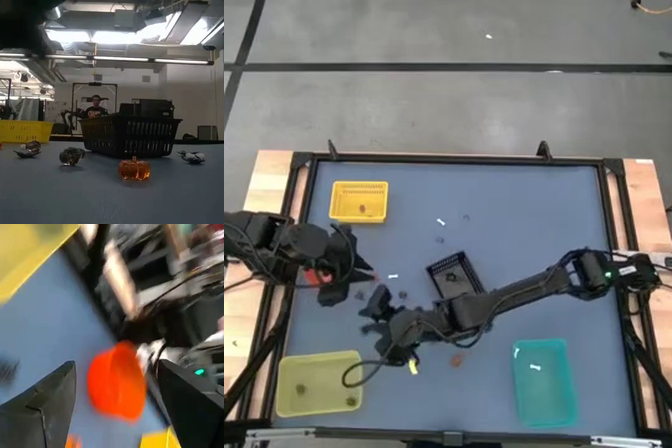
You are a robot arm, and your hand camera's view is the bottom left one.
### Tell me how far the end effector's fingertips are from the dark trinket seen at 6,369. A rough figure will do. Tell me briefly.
14 cm away.

